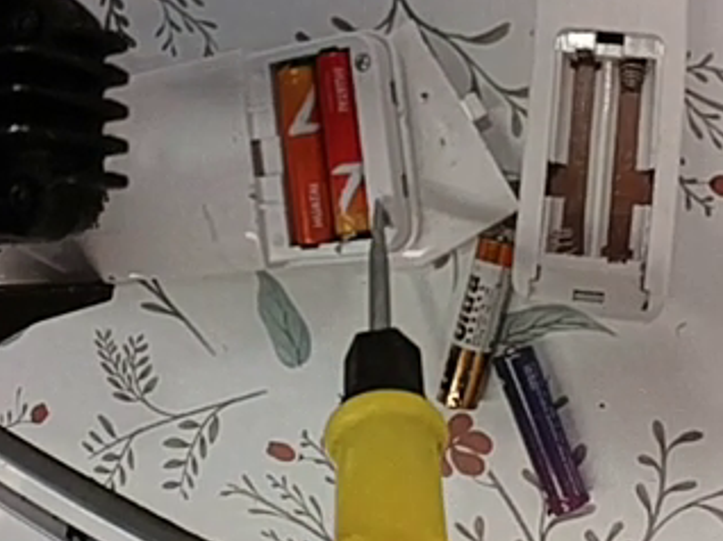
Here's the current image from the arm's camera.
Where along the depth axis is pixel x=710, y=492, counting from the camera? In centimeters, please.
17.8 cm

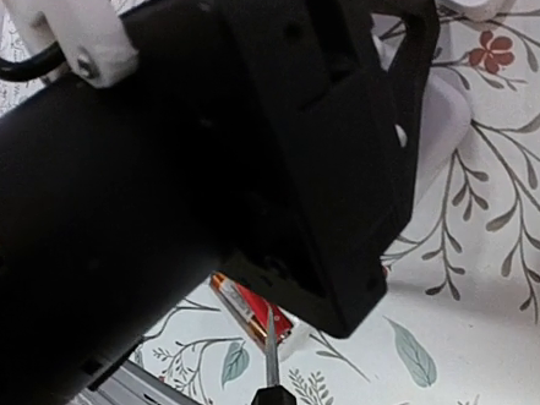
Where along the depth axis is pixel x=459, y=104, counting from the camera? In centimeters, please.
12.3 cm

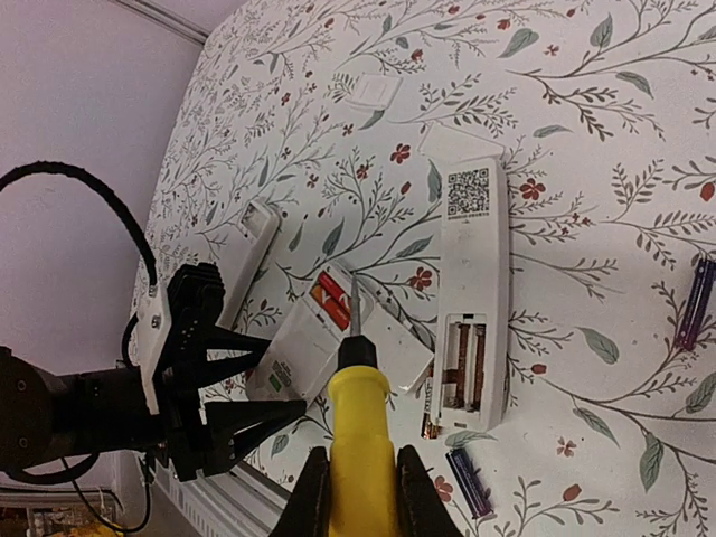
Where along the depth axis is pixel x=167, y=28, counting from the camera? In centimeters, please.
66.9 cm

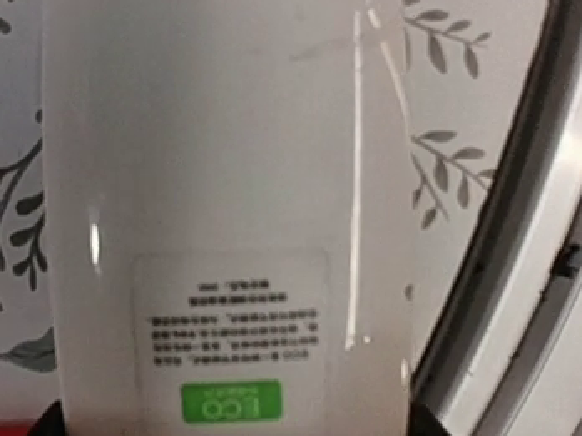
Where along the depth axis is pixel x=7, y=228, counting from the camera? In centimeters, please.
11.4 cm

